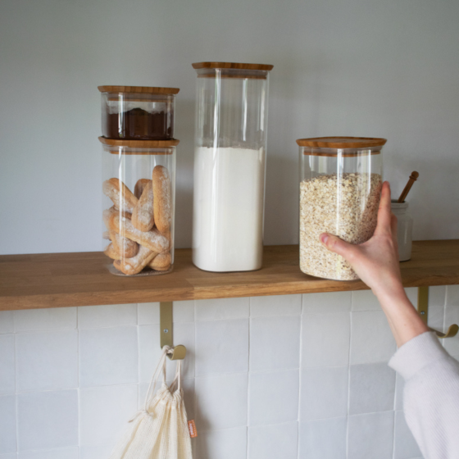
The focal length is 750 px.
Tell me the actual length of the jar filled with oats at column 338, row 199.
Answer:
0.187 metres
How wide is the jar filled with oats at column 338, row 199, so I know how far to open the claw?
Answer:
0.103 metres
How long is the wooden lid at column 341, row 142 from one end to the other?
Answer:
0.118 metres
